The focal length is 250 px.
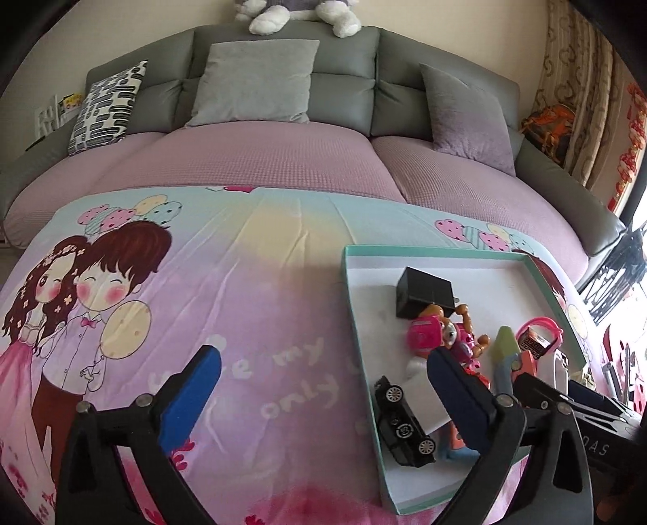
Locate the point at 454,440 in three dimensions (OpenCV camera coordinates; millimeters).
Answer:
(94, 116, 131)

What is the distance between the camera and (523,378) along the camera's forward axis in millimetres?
120

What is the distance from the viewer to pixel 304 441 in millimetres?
148

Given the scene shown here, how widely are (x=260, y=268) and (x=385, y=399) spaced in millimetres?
171

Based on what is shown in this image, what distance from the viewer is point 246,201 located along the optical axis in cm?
32.7

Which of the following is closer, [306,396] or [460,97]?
[306,396]

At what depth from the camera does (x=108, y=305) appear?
18.9 cm

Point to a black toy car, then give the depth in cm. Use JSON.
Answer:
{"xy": [402, 422], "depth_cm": 13.6}

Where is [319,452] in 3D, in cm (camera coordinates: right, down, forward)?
(-0.2, 12.2, 14.3)

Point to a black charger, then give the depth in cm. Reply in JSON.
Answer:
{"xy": [425, 292], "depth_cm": 20.8}

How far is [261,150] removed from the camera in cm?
48.1

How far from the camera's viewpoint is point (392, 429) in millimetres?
135

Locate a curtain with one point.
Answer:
[586,81]

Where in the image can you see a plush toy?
(299,12)

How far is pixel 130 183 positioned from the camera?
37.9 cm

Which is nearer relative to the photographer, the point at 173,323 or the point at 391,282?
the point at 173,323

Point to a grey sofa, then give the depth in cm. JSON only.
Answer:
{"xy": [344, 101], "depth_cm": 73.5}

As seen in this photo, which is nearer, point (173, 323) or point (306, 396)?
point (306, 396)

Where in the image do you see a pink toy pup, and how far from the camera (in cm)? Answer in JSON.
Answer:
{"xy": [437, 335], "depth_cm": 17.0}

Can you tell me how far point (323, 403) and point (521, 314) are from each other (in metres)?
0.265

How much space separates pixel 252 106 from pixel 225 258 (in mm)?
638

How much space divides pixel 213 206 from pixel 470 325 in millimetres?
337

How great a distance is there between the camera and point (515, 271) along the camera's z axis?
0.292 m
